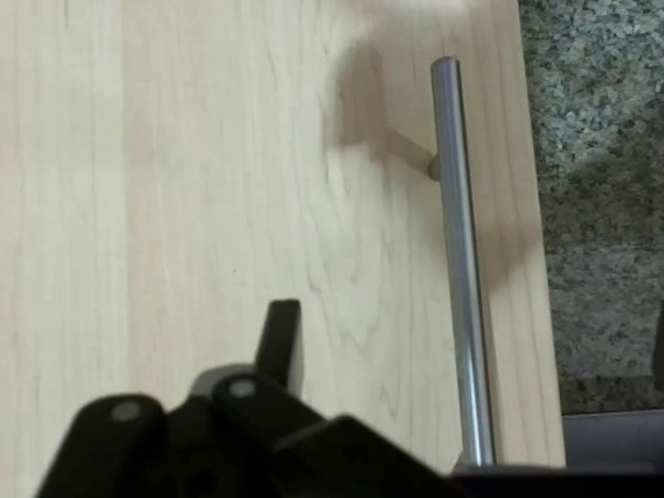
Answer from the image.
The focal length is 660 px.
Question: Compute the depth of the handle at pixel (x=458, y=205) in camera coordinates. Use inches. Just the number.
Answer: 9.4

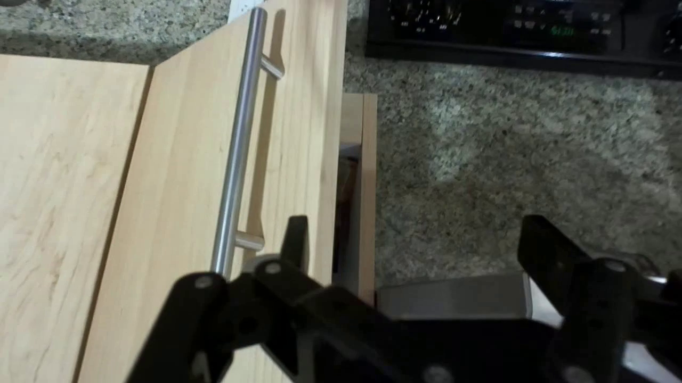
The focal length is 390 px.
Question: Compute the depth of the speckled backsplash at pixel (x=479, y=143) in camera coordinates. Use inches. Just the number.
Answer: 29.4

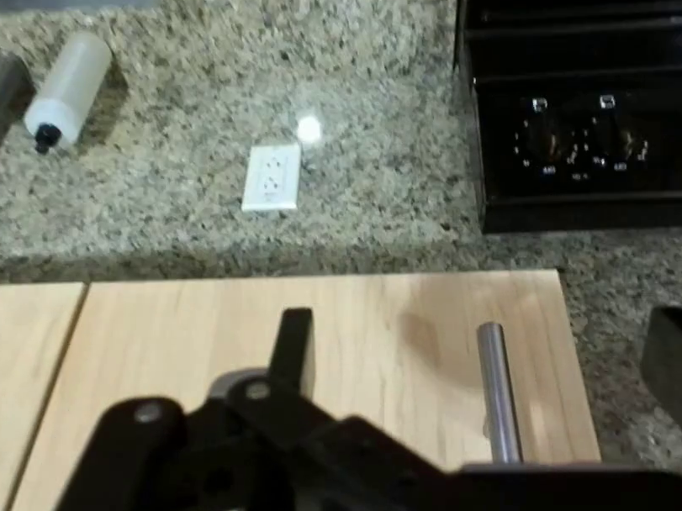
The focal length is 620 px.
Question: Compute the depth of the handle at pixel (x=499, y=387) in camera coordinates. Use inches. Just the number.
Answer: 9.3

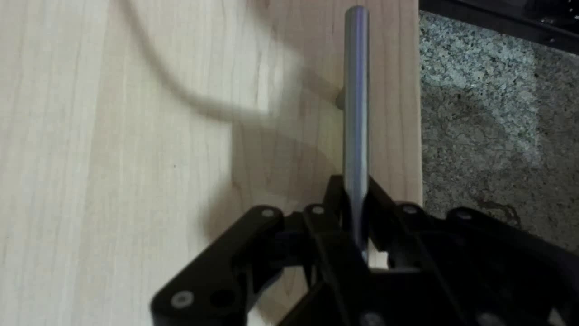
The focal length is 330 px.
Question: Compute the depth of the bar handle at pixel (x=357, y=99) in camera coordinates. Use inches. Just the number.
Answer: 6.0

